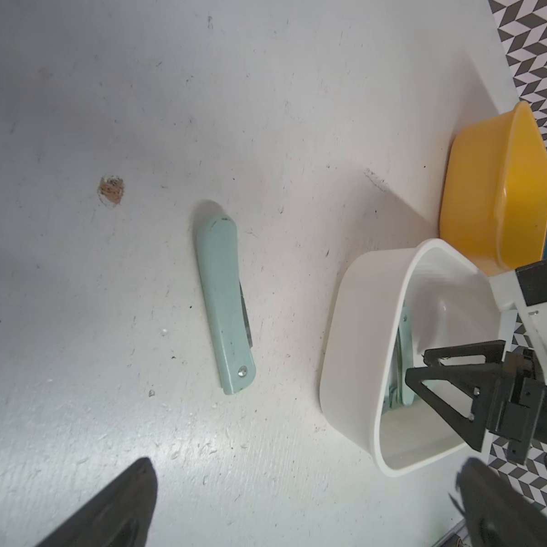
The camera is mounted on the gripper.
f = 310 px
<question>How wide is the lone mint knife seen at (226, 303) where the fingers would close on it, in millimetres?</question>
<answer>23 millimetres</answer>
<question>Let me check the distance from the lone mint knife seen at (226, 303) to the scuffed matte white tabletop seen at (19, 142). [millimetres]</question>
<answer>110 millimetres</answer>
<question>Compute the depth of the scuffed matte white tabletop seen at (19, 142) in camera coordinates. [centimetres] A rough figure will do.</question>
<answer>12 centimetres</answer>
